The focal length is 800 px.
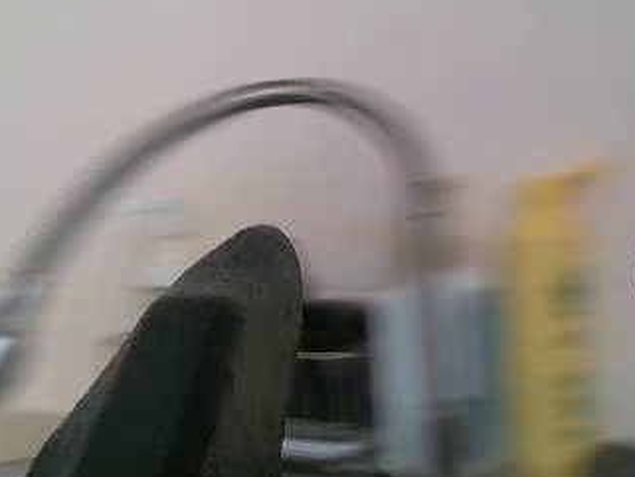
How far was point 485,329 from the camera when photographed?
1.589 ft

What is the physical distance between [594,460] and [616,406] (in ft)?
0.113

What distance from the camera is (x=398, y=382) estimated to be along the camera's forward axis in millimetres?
474

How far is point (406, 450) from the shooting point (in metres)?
0.476

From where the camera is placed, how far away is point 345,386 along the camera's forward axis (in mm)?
515

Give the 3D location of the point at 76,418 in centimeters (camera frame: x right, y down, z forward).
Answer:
(-1.9, 1.4, 6.7)

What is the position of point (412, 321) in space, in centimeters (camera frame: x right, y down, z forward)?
(5.7, 4.9, 47.6)

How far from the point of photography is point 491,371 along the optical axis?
48.4 cm

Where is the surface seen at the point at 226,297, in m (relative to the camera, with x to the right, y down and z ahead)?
(-0.008, 0.005, 0.077)

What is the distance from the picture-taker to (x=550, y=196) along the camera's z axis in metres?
0.479

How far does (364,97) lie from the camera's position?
0.538 metres

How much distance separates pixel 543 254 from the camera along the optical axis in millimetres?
482

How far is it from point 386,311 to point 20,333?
19.8cm

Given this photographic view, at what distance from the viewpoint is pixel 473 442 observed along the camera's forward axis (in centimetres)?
48.0
